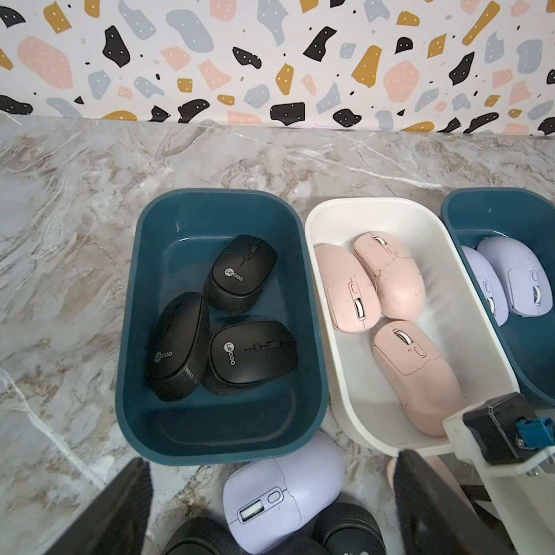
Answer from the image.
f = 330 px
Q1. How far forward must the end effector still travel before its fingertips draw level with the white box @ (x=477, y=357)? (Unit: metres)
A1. About 0.192 metres.

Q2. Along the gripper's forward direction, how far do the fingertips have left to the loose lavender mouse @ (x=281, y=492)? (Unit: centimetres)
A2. Estimated 9.7 centimetres.

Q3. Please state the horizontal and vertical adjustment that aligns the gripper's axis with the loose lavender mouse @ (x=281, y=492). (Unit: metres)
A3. Go 0.011 metres right and 0.159 metres down.

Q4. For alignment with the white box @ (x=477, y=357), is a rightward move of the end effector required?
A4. yes

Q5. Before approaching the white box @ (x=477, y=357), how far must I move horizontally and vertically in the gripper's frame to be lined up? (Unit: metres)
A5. It's 0.205 metres right and 0.114 metres down in the gripper's frame.

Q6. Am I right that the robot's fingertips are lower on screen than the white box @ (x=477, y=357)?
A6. Yes.

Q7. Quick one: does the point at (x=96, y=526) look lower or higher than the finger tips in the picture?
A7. The point at (x=96, y=526) is lower in the picture.

